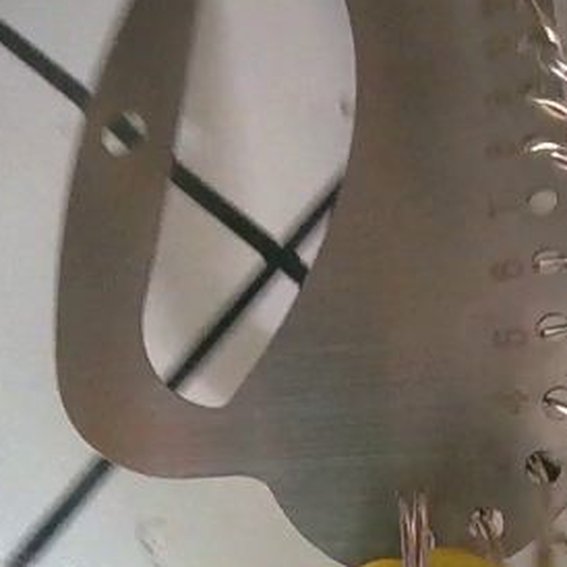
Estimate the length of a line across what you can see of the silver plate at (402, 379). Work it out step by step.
Real span ≈ 9.2 cm
Edge pixels: (64, 227), (566, 176)
Span in the image = sqrt((566 - 64)^2 + (227 - 176)^2) = 505 px
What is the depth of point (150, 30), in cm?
16.1
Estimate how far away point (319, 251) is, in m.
0.140
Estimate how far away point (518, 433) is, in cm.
12.5
